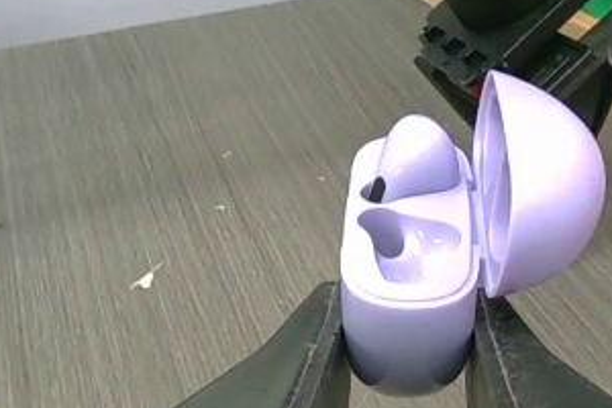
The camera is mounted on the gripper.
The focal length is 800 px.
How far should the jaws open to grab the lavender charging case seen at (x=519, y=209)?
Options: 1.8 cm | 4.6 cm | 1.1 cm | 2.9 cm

4.6 cm

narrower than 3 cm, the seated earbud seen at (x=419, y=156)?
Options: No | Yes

Yes

